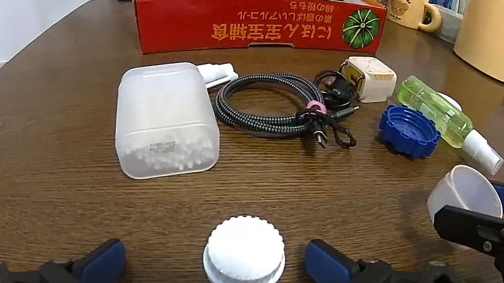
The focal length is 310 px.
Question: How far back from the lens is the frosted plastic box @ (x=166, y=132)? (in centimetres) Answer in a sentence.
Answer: The frosted plastic box @ (x=166, y=132) sits 18.1 cm from the camera.

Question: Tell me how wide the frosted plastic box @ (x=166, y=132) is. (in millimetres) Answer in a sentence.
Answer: A grasp on the frosted plastic box @ (x=166, y=132) requires a jaw opening of about 62 mm.

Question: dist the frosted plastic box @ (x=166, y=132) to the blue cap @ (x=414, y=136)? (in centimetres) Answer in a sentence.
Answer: The blue cap @ (x=414, y=136) lies at a distance from the frosted plastic box @ (x=166, y=132) of about 19.6 cm.

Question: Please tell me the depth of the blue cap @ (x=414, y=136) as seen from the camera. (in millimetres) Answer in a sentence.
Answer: Seen from the camera, the blue cap @ (x=414, y=136) lies at a depth of 220 mm.

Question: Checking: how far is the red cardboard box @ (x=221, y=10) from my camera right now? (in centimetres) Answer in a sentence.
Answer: The red cardboard box @ (x=221, y=10) appears at a camera distance of 32.6 cm.

